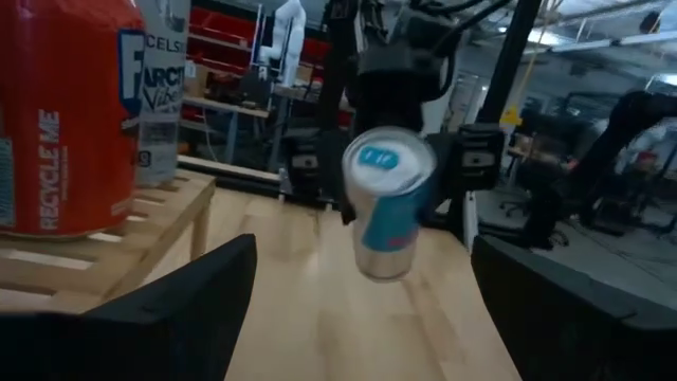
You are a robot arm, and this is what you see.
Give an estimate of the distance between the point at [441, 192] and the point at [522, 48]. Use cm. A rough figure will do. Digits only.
61
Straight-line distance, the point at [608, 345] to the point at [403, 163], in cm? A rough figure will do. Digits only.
18
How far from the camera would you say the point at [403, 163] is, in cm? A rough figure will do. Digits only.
23
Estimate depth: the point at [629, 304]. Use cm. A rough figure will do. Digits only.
6
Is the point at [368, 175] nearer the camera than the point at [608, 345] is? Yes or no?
No.
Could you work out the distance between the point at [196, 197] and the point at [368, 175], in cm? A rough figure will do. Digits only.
13
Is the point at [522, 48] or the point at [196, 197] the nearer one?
point at [196, 197]
